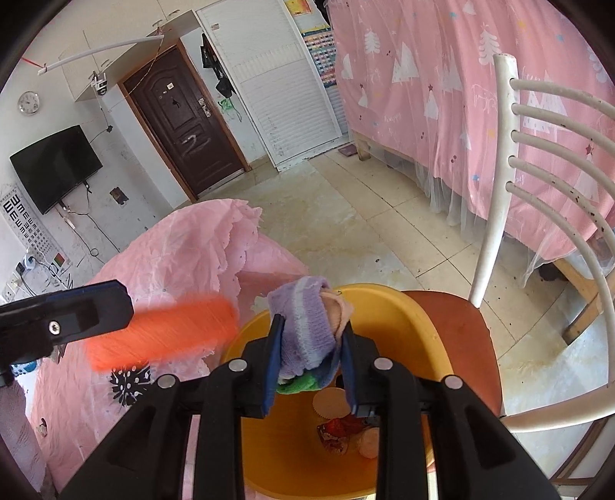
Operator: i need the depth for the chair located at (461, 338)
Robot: 12.7 inches.
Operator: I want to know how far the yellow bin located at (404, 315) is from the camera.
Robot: 8.4 inches.
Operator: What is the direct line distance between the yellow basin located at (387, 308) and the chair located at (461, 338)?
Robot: 8.5 inches.
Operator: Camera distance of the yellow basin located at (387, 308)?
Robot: 9.2 inches.
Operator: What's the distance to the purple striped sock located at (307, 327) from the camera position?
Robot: 4.0 inches.
